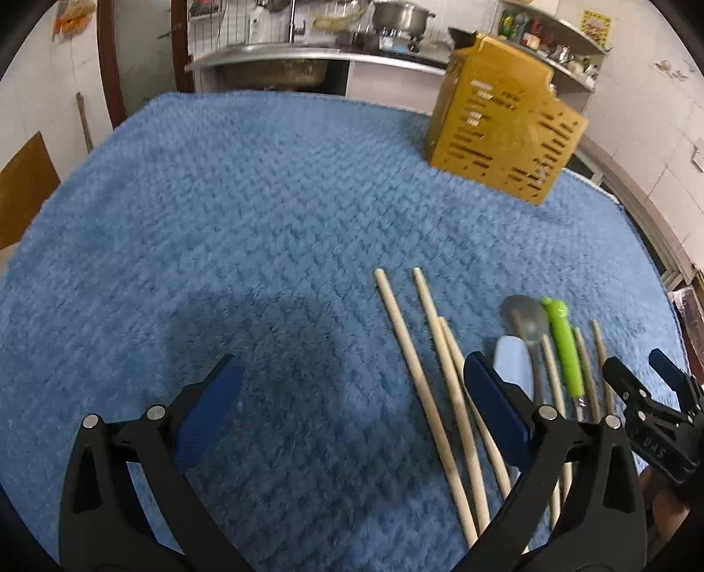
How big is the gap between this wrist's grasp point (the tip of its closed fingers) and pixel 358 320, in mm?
24

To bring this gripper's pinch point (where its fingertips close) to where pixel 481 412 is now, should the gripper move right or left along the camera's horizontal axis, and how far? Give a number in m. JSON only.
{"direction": "right", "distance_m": 0.051}

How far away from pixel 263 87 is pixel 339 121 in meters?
0.86

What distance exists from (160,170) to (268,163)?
0.392 feet

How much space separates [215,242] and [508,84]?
0.922 feet

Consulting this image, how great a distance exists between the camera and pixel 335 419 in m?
0.12

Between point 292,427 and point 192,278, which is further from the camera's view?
point 192,278

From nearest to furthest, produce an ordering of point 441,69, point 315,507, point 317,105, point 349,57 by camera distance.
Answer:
point 315,507 → point 317,105 → point 349,57 → point 441,69

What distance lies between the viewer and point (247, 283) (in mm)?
154

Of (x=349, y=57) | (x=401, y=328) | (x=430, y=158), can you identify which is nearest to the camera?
(x=401, y=328)

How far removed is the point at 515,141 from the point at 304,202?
0.22 metres

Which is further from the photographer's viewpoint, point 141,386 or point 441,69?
point 441,69

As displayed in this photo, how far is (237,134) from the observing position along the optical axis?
258 millimetres

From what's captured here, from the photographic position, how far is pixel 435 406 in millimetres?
127

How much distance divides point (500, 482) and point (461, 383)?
66mm

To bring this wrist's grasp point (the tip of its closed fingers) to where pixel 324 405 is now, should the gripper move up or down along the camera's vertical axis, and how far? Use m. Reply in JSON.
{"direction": "down", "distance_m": 0.025}

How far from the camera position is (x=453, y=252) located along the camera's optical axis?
192mm

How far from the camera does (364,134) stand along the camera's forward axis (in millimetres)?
285

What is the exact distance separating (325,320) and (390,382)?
0.159 feet

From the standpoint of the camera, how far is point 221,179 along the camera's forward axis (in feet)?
0.68

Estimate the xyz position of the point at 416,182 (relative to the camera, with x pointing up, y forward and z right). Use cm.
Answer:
(9.2, 23.8, 6.1)

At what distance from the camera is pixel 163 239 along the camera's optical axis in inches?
6.42

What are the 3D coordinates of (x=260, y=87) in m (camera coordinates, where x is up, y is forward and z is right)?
(0.771, 0.842, -0.364)

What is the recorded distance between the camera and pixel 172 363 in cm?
11.8

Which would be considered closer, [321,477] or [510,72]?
[321,477]

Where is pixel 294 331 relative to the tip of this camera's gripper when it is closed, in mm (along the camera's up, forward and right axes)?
(8, 11, -30)

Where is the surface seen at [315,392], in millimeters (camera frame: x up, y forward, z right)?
(-55, 124, -18)
